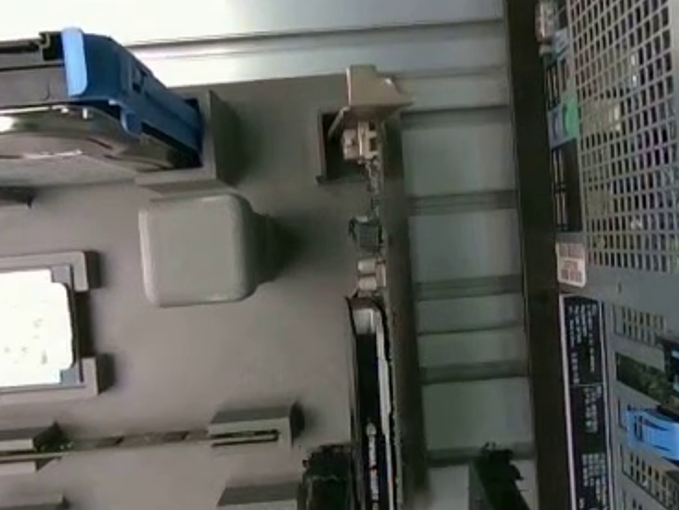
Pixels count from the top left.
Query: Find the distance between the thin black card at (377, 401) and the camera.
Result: 25.9 centimeters
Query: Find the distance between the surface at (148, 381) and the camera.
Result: 33.5 centimeters
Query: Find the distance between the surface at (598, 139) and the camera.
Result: 25.8 centimeters
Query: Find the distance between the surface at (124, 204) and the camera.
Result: 33.3 centimeters
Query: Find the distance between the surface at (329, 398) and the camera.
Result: 33.4 centimeters
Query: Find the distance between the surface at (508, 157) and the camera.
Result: 33.4 centimeters
